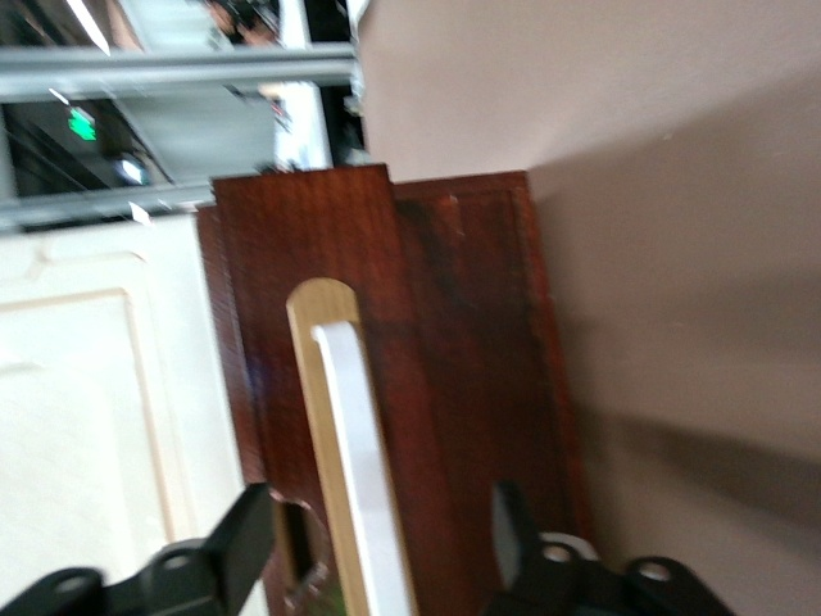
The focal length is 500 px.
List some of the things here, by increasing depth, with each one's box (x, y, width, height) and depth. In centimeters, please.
white panel door: [0, 216, 242, 388], 26.8 cm
dark brown wooden cabinet: [200, 166, 390, 450], 31.0 cm

